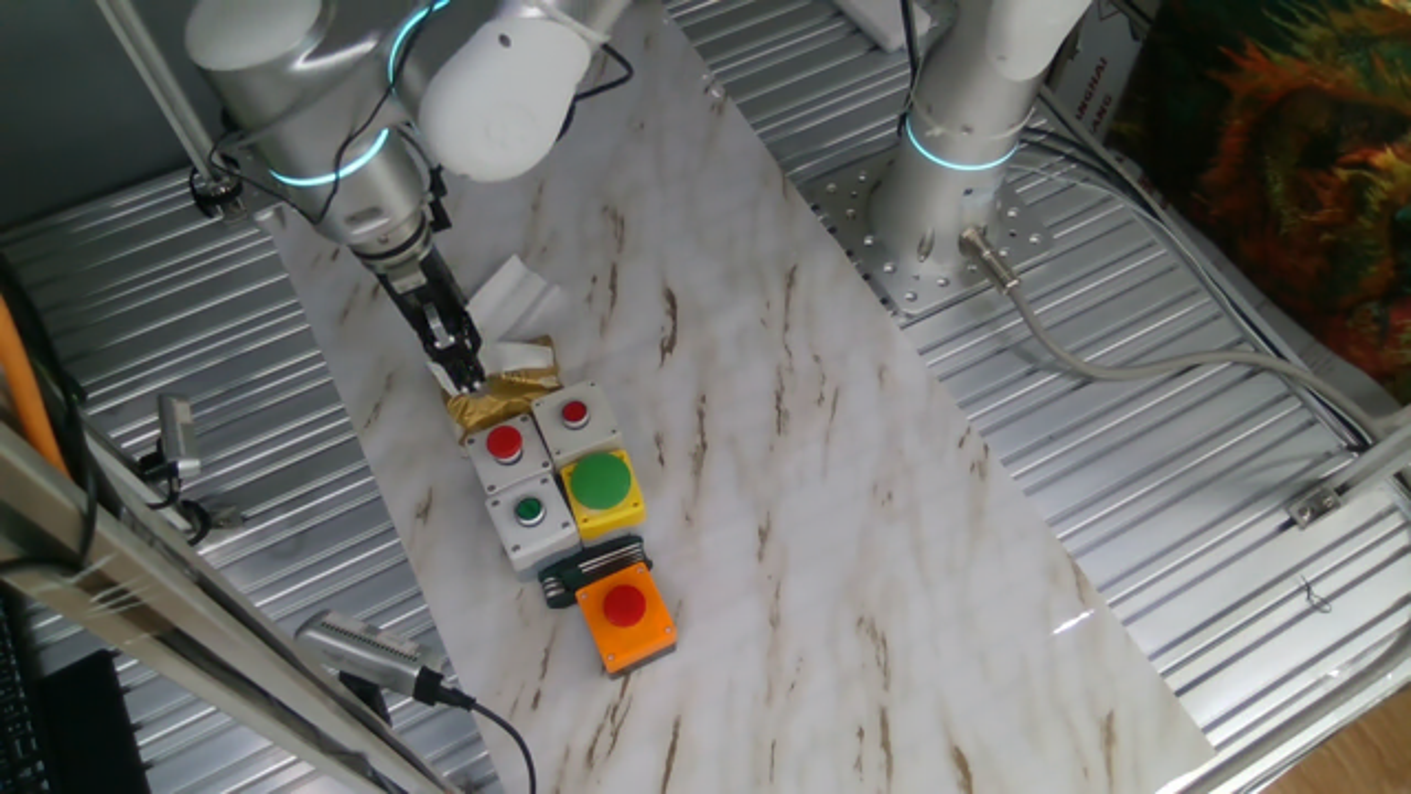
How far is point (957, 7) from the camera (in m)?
0.95
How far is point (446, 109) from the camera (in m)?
0.65
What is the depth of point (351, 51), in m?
0.69
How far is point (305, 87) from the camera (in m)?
0.70
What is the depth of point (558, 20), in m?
0.64
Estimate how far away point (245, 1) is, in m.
0.64
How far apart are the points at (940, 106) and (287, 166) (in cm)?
63.1
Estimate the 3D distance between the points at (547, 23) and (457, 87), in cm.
7.0
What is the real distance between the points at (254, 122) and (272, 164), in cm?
4.7
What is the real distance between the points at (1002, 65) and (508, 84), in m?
0.52
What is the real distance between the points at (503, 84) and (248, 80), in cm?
18.1
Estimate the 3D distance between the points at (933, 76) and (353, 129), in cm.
57.6
